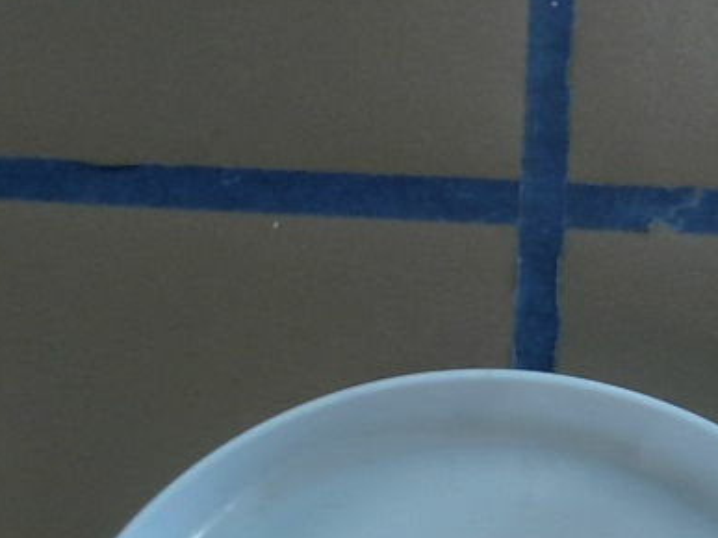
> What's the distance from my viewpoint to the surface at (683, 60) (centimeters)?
18.4cm
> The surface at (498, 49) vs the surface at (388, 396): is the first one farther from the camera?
yes
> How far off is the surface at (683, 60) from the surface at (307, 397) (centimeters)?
10.9cm
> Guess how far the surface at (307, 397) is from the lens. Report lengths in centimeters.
18.5cm
